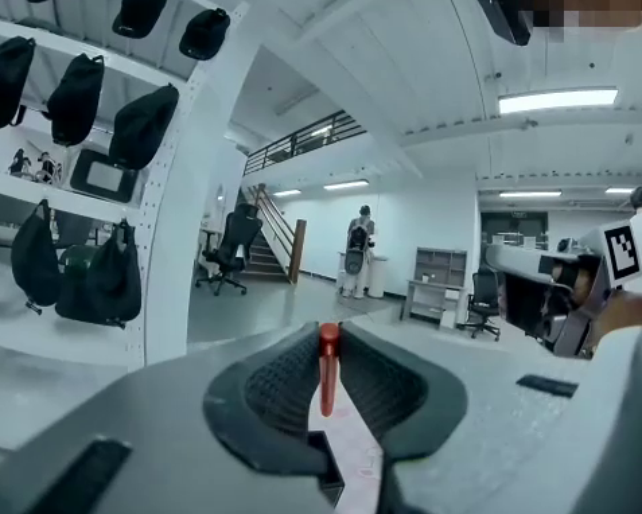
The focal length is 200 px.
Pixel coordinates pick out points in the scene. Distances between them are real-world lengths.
Input: The point at (146, 272) and the point at (481, 285): distance?
Output: 4.14 meters
Input: The point at (456, 156) and the point at (459, 67): distance?
Output: 1.96 meters
Input: The point at (241, 316) and the point at (408, 81): distance?
Output: 3.01 meters
